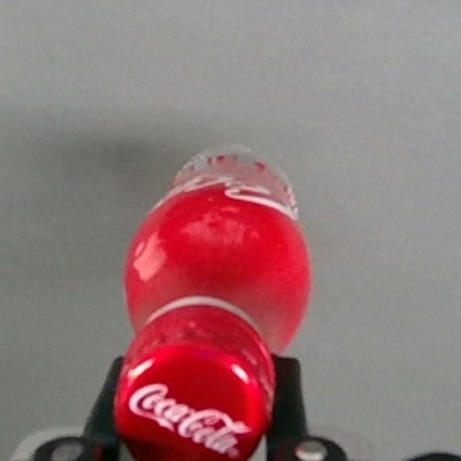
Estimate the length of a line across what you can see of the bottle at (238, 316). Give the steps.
True span ~ 4.4 cm
Opposite edges: (129, 308), (300, 321)
Span in pixels = sqrt((300 - 129)**2 + (321 - 308)**2) = 171 px
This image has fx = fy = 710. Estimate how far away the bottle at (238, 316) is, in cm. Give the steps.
Depth = focal length * true span / span in pixels = 710 * 4.4 / 171 = 18.3 cm
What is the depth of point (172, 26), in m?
0.52
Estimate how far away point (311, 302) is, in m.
0.56
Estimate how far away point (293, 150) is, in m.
0.53
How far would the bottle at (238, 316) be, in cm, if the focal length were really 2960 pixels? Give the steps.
Depth = focal length * true span / span in pixels = 2960 * 4.4 / 171 = 76.2 cm
